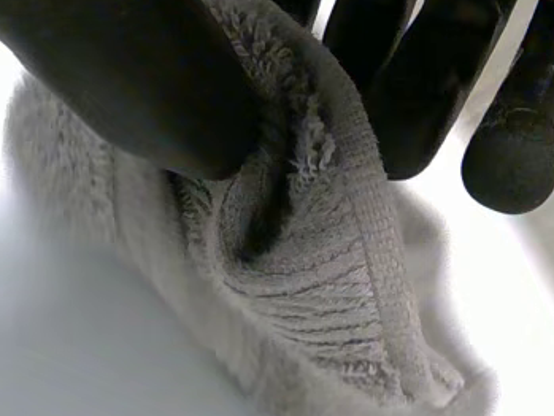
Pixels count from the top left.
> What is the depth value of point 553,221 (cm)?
58.3 cm
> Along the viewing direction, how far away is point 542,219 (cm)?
59.0 cm
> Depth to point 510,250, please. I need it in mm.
553 mm
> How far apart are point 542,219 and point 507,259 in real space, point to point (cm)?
8.2 cm
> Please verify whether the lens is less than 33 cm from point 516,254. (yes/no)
No
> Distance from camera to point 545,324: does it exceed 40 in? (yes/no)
No
